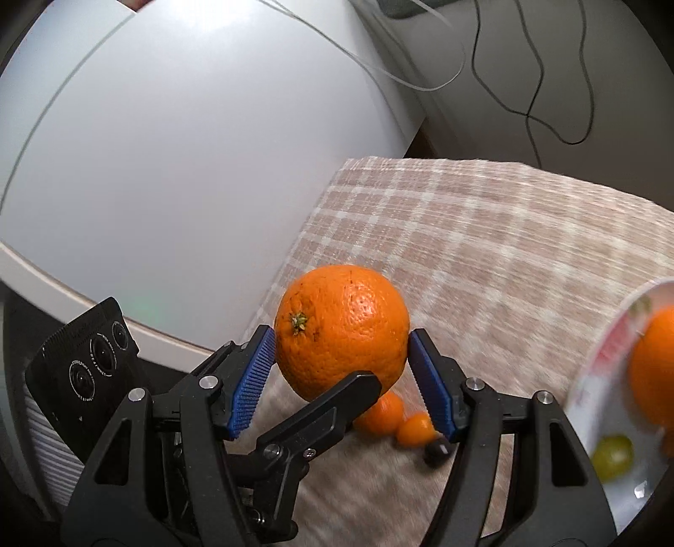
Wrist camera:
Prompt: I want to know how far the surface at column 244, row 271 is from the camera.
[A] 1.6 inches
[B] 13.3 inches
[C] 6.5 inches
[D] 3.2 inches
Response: [B] 13.3 inches

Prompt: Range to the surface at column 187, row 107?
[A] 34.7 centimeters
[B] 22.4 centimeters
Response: [B] 22.4 centimeters

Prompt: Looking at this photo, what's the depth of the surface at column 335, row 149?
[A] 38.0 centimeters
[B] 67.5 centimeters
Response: [A] 38.0 centimeters

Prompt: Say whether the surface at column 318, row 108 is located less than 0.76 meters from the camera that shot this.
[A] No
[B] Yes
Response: [B] Yes

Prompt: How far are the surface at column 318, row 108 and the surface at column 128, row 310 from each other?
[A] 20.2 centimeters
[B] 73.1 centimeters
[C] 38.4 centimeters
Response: [C] 38.4 centimeters

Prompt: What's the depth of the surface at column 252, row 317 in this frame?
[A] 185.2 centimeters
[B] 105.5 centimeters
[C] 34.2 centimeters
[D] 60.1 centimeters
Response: [C] 34.2 centimeters

